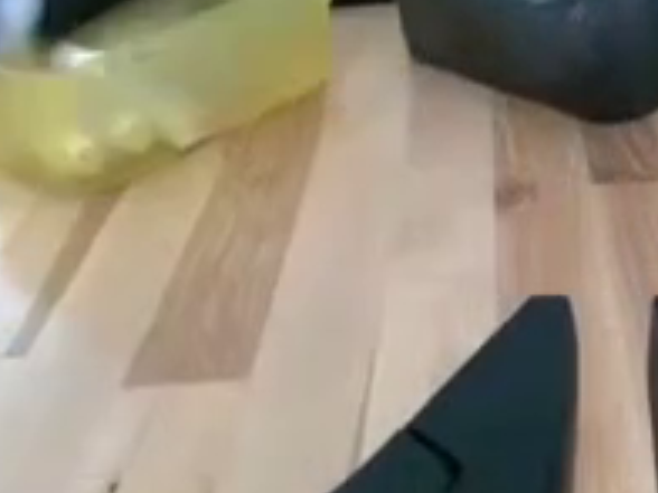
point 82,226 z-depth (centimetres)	52.0
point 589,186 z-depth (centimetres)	47.2
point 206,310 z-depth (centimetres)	44.1
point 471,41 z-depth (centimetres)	57.1
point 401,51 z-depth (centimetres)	65.0
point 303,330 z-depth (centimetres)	41.7
